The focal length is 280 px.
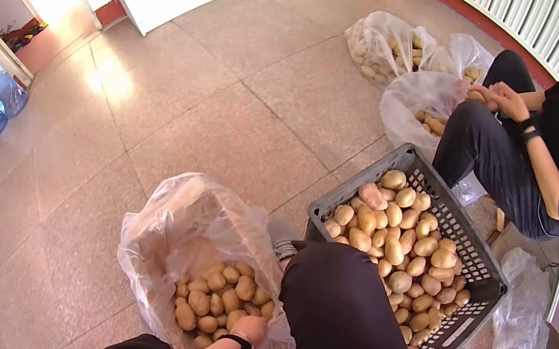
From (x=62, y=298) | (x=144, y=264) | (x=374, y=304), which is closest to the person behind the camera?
(x=374, y=304)

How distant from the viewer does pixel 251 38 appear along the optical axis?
51.46 inches

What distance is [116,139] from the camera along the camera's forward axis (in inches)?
41.67

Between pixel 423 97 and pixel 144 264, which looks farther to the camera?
pixel 423 97

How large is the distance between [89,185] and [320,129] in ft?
3.22

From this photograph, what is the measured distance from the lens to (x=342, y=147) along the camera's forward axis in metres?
0.99

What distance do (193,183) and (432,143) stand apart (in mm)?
732

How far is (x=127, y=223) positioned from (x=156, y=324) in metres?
0.32

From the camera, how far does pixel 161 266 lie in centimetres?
72.7

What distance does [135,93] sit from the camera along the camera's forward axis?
1.19m

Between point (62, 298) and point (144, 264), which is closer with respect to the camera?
point (144, 264)

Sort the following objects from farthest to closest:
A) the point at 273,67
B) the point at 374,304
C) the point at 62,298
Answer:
the point at 273,67 → the point at 62,298 → the point at 374,304

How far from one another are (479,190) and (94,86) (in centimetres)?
184.6

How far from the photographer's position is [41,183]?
100.4cm

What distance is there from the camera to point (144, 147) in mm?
1027

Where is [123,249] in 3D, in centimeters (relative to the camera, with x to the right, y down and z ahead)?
(-41.0, 19.3, 62.4)

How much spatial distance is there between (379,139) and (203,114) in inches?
27.61

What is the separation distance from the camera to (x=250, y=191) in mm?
925

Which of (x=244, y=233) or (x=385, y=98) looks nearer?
(x=244, y=233)

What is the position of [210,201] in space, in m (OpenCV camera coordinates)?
(-0.182, 0.071, 0.706)

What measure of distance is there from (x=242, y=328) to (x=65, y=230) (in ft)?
2.96

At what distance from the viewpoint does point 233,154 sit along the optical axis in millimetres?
991

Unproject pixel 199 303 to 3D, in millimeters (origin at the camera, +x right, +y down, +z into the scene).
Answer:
(-207, 340, 649)
